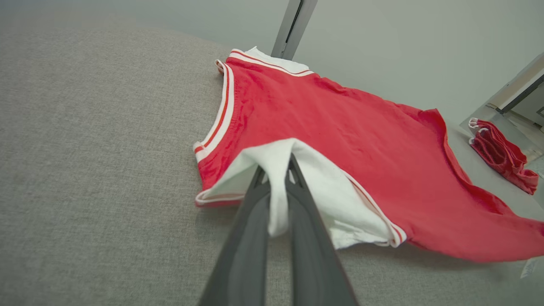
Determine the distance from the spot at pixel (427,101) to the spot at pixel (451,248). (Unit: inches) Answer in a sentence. The distance separating the spot at pixel (427,101) and the spot at pixel (451,248) is roughly 36.0 inches.
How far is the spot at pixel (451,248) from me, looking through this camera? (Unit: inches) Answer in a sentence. Looking through the camera, the spot at pixel (451,248) is about 8.2 inches away.
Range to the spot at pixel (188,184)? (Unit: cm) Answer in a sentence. In this image, the depth of the spot at pixel (188,184) is roughly 17.1 centimeters.
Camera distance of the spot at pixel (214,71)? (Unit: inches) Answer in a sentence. From the lens, the spot at pixel (214,71) is about 11.6 inches away.
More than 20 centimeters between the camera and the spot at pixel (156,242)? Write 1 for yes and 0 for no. 0
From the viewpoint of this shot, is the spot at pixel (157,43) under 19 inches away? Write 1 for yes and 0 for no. 1
